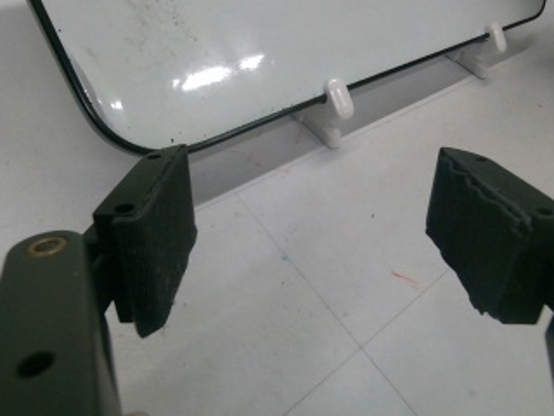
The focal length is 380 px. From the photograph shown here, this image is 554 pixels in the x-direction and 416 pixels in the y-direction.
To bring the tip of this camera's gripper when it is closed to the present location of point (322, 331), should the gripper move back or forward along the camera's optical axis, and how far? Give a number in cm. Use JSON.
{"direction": "forward", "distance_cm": 4.8}

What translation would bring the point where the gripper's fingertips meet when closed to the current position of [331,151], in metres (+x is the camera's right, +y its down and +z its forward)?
(0.024, -0.028, 0.113)

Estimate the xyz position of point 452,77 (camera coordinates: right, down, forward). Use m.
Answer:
(0.141, -0.105, 0.295)

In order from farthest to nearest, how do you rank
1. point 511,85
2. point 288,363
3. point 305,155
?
1. point 511,85
2. point 305,155
3. point 288,363

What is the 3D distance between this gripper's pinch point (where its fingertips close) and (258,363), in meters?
0.07

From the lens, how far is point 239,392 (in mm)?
136

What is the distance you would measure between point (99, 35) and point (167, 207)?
93mm

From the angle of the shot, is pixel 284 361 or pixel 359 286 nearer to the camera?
pixel 284 361

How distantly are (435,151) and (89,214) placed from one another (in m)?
0.20

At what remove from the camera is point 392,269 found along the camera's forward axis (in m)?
0.18

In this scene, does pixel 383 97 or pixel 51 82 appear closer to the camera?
pixel 51 82

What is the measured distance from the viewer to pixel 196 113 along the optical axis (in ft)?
0.54

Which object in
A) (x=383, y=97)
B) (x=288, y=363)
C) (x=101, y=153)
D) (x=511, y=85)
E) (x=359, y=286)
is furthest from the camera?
(x=511, y=85)

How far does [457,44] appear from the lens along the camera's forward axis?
0.855 feet

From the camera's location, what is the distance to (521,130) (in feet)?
0.88

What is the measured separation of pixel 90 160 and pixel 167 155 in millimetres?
108

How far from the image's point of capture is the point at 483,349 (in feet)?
0.53

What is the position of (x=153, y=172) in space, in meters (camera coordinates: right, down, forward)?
(-0.030, -0.009, 0.093)

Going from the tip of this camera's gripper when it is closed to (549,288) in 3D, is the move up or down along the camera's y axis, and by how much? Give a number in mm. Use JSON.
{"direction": "down", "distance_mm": 21}

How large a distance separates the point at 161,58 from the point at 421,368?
16.6 cm

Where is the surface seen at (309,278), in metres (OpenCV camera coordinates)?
(0.015, 0.032, 0.169)

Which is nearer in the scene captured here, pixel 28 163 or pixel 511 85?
pixel 28 163

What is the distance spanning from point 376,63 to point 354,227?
0.10m

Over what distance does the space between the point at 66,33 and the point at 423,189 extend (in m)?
0.19

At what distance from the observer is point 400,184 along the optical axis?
0.21 metres

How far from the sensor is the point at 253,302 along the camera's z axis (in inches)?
6.22

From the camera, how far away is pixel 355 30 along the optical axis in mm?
210
